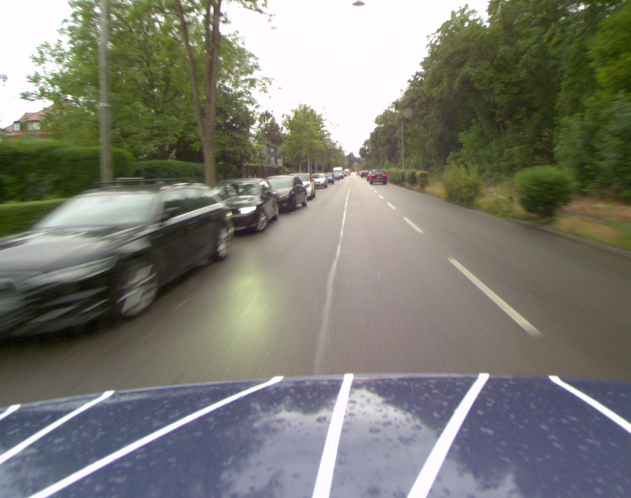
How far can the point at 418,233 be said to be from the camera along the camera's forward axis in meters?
9.91

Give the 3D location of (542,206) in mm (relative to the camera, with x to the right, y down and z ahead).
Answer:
(6041, -1111, 10109)

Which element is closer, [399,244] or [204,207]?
[204,207]

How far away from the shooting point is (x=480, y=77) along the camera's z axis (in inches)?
1047

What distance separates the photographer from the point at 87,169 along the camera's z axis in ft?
49.2

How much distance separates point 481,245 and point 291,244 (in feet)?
14.0

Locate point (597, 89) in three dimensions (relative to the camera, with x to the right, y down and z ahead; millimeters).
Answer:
(14802, -8177, 18607)

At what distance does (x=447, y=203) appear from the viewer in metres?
18.3

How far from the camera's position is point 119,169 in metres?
15.2

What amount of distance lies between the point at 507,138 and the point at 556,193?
807 inches

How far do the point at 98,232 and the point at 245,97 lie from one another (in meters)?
24.3

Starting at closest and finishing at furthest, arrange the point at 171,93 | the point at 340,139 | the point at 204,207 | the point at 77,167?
1. the point at 204,207
2. the point at 77,167
3. the point at 171,93
4. the point at 340,139

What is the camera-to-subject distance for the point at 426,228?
10.9m

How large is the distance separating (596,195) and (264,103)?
69.1 ft

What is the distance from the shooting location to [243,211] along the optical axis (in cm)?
1022

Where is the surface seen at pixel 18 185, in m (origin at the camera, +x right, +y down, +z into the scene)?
(-11.17, -2.54, 16.04)

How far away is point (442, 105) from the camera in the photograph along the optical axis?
1748 inches

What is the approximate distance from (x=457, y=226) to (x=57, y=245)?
30.3 ft

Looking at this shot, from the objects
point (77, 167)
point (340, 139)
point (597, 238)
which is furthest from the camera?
point (340, 139)

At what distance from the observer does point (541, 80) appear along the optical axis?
87.3ft

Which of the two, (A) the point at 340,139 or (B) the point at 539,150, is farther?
(A) the point at 340,139

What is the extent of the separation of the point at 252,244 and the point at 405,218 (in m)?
5.54

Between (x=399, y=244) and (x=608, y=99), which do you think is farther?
(x=608, y=99)
